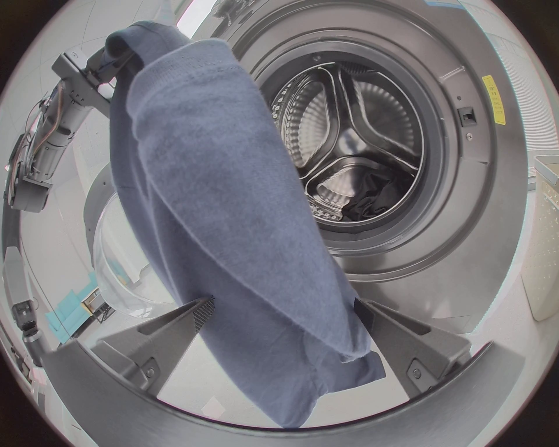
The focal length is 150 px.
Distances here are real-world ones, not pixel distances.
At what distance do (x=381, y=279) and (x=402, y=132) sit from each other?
15.13 inches

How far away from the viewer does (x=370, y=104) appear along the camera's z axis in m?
0.304

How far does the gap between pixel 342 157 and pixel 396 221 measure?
1.018 feet

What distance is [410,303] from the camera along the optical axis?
21.6 cm

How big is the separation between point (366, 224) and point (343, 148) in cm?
26.7

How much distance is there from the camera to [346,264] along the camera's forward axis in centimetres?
27.0

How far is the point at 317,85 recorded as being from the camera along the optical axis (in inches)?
13.62

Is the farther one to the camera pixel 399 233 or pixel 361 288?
pixel 361 288

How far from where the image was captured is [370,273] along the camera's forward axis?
0.245 metres

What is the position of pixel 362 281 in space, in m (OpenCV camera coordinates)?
(0.159, 0.115, 0.261)

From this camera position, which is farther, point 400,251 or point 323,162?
point 323,162

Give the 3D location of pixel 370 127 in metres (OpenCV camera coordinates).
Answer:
(0.245, -0.258, 0.331)

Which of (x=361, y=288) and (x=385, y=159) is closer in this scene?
(x=361, y=288)

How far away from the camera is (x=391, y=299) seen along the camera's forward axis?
0.239m

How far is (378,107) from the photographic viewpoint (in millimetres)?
300

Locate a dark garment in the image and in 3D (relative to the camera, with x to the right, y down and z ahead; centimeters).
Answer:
(372, 199), at (19.6, -5.0, 29.1)

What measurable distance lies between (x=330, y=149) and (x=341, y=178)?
0.107 meters

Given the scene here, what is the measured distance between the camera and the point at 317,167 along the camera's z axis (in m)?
0.490
